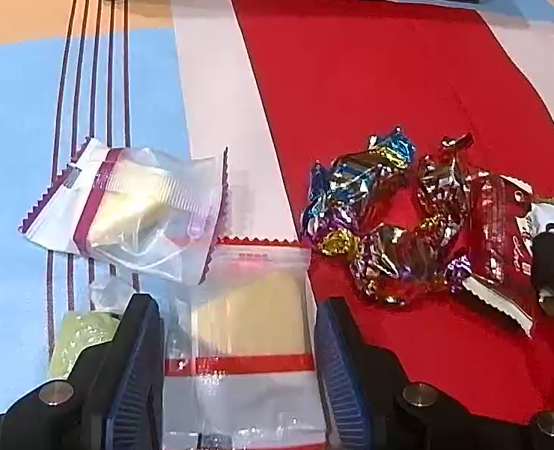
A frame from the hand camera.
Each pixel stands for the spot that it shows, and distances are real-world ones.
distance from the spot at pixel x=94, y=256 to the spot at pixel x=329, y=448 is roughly 8.6 centimetres
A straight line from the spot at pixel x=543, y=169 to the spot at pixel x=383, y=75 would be 8.8 centimetres long.
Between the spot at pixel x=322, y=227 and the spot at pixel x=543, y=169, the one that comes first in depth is the spot at pixel x=322, y=227.
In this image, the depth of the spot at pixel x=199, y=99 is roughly 17.1 centimetres.
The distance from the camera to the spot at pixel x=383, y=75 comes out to 19.8 centimetres.
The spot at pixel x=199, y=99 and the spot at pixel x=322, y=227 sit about 7.3 centimetres from each other.
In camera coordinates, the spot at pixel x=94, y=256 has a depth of 12.6 centimetres.
